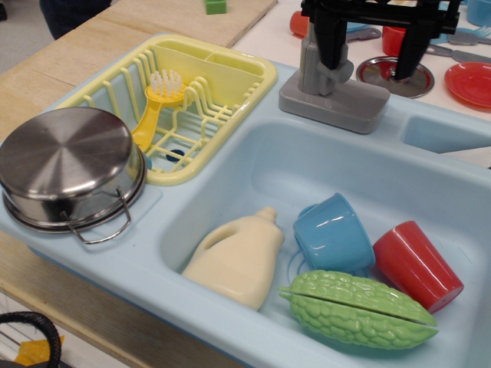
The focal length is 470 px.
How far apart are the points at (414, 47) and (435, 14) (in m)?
0.023
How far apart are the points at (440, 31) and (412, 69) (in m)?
0.030
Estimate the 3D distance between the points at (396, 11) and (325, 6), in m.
0.045
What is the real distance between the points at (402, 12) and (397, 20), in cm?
0.5
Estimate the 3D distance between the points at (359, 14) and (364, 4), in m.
0.008
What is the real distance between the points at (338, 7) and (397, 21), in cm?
4.0
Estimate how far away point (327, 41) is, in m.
0.324
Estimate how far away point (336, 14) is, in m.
0.307
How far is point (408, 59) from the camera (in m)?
0.314
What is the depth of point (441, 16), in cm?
29.3
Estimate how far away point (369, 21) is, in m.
0.310
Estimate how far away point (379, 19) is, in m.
0.306
